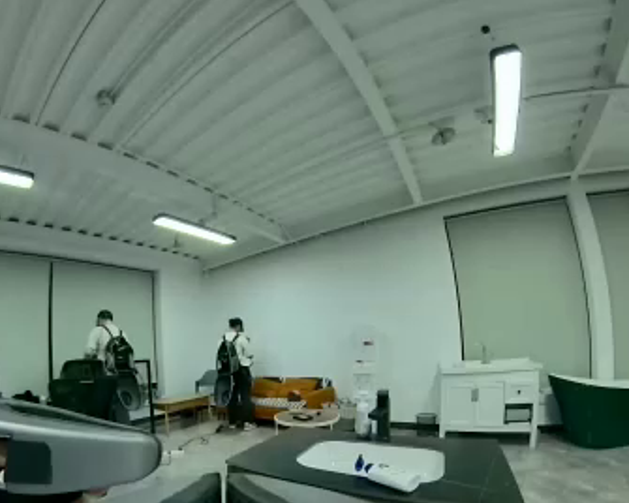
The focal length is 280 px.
The range from the camera to the fallen bottle @ <387, 473> is 0.6 m.
Looking through the camera, the point at <434, 400> is about 3.2 m away.
The distance separating the point at <430, 179> and the point at <156, 411> is roughly 4.7 m.
Out of the point at <430, 179> and the point at <214, 85>, the one further from the camera is the point at <430, 179>.
By my estimate, the point at <301, 201> is 3.9 m from the camera.
The 3D distance between the fallen bottle @ <387, 473> and the point at <81, 335> comes to 4.3 m.
